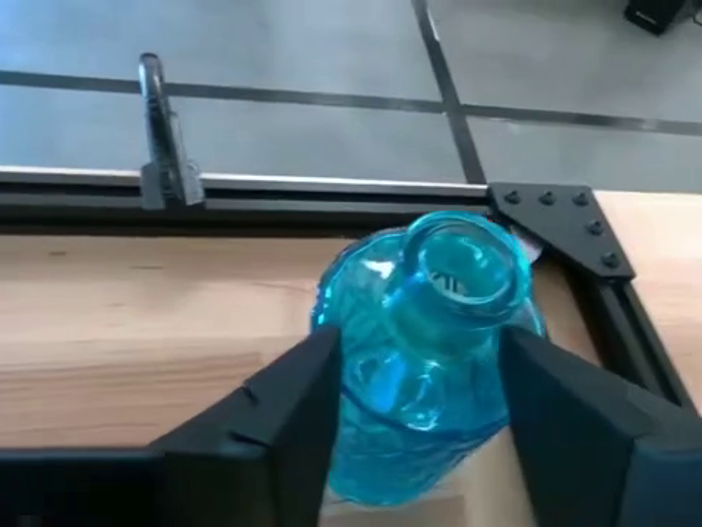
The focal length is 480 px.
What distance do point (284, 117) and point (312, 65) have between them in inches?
13.92

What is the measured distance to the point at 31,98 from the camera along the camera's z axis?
5.108 feet

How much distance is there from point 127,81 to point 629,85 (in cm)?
209.9

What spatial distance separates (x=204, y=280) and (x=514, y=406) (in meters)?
0.159

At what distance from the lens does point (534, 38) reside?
87.89 inches

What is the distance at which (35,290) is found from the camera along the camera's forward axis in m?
0.205

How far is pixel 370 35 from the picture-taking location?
2.060m

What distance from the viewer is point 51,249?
0.217 metres

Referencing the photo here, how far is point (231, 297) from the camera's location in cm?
21.4

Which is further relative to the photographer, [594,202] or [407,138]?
[407,138]

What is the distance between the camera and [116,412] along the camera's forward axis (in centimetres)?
18.0

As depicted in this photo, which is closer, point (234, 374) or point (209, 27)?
point (234, 374)

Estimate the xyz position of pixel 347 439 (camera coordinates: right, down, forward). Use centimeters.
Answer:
(-0.1, 4.6, 12.5)

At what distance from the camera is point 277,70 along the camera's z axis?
1.816m

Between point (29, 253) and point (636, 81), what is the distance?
254.8cm

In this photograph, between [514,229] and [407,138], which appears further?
[407,138]

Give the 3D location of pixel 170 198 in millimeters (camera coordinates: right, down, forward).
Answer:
(-79, -29, 213)

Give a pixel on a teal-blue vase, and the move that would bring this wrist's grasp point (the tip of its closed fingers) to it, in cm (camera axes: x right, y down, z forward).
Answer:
[430, 330], offset (0.0, -0.4, -0.7)

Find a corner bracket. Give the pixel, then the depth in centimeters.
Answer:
[568,220], 23.8 centimeters
